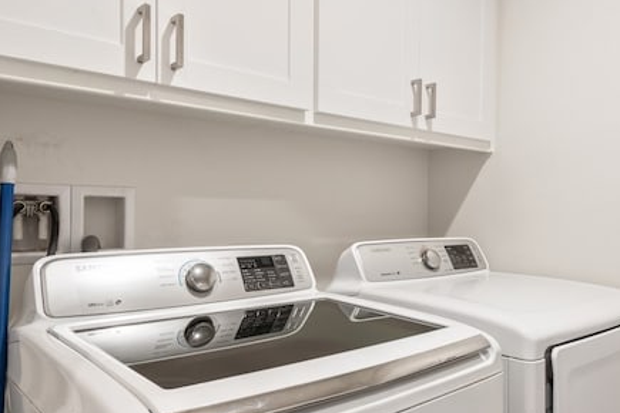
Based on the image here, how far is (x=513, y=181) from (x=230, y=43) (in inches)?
43.3

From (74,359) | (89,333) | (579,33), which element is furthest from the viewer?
(579,33)

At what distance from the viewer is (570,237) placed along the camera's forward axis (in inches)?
60.7

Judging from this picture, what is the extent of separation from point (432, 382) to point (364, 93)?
2.75ft

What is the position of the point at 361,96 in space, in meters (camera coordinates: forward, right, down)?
(1.36, 0.14, -0.30)

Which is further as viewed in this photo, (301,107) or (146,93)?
(301,107)

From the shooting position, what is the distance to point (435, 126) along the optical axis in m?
1.54

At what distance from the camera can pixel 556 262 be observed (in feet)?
5.18

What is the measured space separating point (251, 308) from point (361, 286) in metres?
0.38

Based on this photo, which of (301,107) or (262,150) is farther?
(262,150)

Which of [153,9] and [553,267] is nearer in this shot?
[153,9]

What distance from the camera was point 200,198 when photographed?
1472 mm

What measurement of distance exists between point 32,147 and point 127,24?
0.41 m

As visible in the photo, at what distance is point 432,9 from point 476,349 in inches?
43.1

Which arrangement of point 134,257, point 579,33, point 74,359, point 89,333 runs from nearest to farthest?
point 74,359 < point 89,333 < point 134,257 < point 579,33

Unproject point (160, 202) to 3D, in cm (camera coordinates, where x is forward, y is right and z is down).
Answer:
(141, -40, -1)

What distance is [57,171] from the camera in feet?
4.14

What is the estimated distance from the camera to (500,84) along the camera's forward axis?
1.75m

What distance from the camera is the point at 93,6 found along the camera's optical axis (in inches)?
39.0

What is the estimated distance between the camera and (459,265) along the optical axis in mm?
1653

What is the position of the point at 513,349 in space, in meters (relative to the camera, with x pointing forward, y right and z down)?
(0.96, 0.41, 0.29)

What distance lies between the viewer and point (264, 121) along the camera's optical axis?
51.7 inches

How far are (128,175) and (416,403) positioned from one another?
0.96 m
